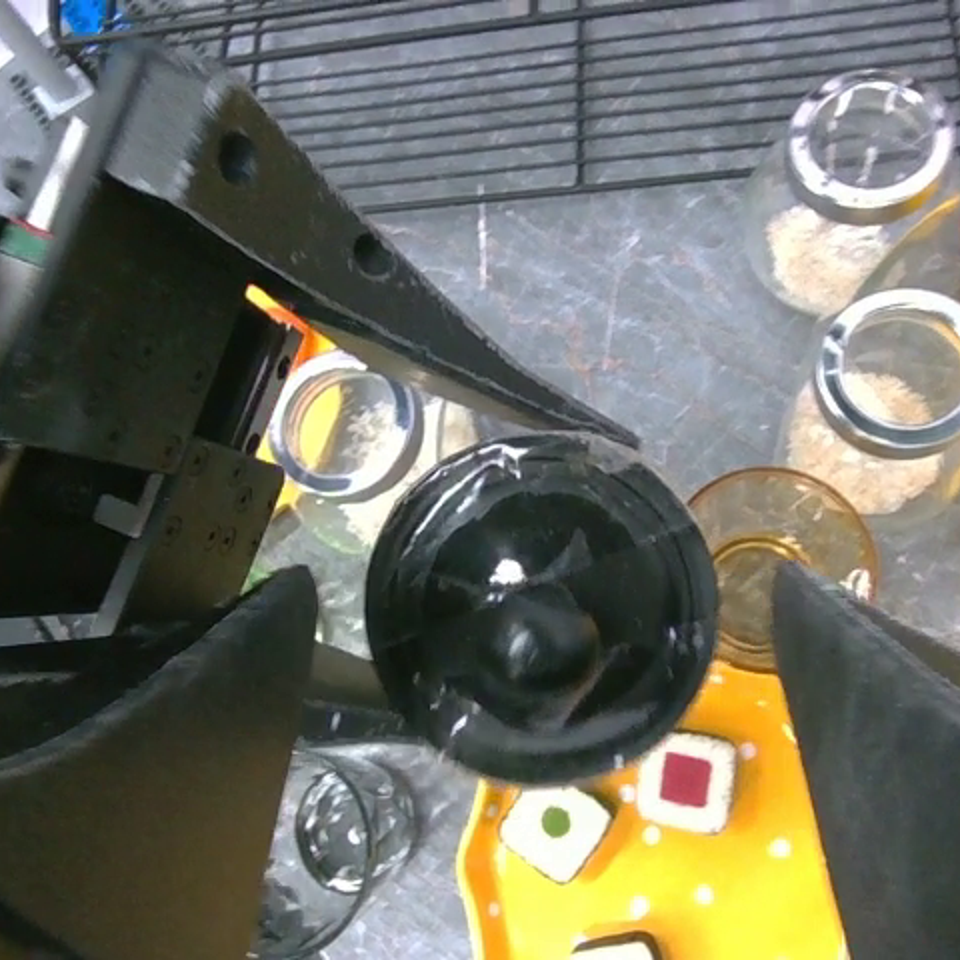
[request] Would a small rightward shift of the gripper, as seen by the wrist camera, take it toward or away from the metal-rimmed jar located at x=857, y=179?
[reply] Toward
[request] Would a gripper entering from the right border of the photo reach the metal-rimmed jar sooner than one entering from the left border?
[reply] Yes
